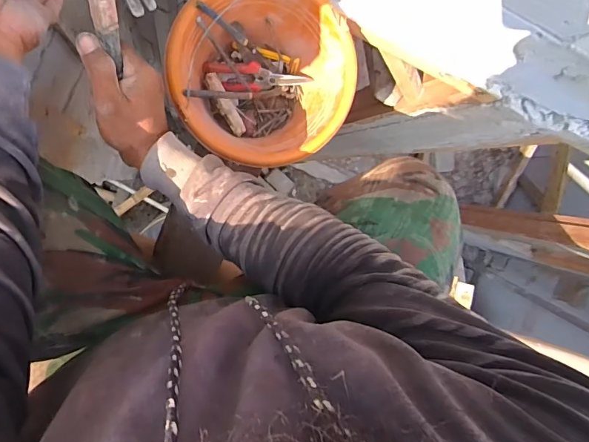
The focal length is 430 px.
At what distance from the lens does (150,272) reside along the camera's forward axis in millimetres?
477

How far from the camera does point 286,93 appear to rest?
28.03 inches

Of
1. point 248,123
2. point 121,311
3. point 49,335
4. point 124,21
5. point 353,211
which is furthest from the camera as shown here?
point 124,21

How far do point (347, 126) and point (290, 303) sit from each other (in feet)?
2.789

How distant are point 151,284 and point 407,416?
12.54 inches

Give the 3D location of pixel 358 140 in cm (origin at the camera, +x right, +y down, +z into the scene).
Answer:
(20.1, -26.6, 142.7)

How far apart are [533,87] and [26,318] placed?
717mm

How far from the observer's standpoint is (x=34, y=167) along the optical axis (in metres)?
0.328

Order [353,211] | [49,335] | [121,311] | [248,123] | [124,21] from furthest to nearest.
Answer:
[124,21], [248,123], [353,211], [121,311], [49,335]

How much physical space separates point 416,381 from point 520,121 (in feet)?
2.062

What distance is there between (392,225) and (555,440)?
31.4 centimetres

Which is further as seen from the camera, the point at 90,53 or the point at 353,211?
the point at 353,211

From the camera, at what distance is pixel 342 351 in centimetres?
27.8

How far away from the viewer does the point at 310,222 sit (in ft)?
1.466

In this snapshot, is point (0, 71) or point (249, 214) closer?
point (0, 71)

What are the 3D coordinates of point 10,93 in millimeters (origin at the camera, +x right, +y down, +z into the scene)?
(-224, -101, 314)

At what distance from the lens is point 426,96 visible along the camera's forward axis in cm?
83.3

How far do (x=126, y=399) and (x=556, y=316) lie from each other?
273.3cm

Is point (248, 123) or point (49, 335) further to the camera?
point (248, 123)

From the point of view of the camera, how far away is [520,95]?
714 mm

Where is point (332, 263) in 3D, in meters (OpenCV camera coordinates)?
(0.034, 0.040, 0.428)

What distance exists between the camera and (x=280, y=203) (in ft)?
1.515

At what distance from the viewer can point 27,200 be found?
12.56 inches
